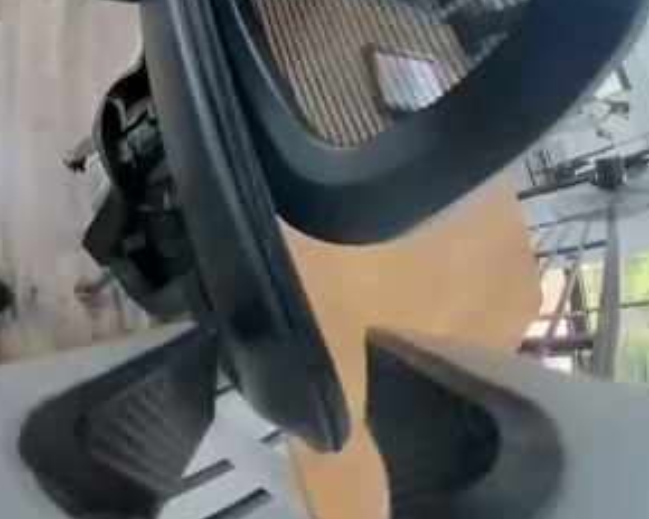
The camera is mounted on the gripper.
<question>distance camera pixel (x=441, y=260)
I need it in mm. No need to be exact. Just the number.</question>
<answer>661</answer>
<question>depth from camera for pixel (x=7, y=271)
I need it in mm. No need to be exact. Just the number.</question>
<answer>735</answer>
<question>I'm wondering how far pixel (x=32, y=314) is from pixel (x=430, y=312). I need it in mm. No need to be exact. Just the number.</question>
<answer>1008</answer>
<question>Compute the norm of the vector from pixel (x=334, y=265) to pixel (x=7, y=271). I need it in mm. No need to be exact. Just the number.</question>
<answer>923</answer>
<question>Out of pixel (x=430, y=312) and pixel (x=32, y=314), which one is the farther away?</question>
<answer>pixel (x=32, y=314)</answer>
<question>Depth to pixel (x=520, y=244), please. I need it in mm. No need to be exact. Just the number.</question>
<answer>985</answer>
